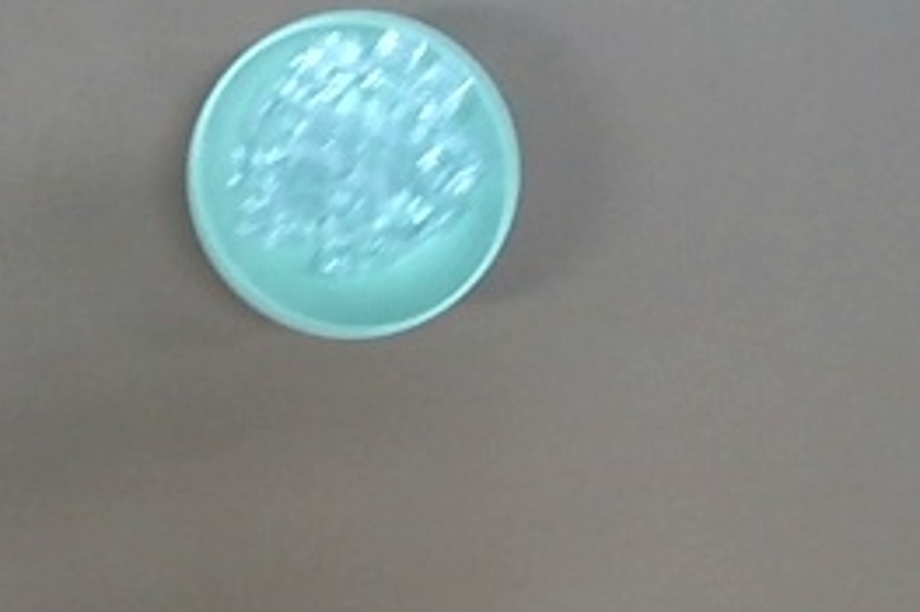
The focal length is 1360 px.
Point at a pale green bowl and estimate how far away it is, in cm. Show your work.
Position in the image: (369, 302)
Opposite edges: (190, 174), (519, 174)
Span in pixels = 519 - 190 = 329 px
Physical span ≈ 13.7 cm
Distance = focal length * physical span / span in pixels = 1360 * 13.7 / 329 = 56.6 cm
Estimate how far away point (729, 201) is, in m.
0.608
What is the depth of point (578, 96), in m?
0.598
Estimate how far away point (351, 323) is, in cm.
57.3
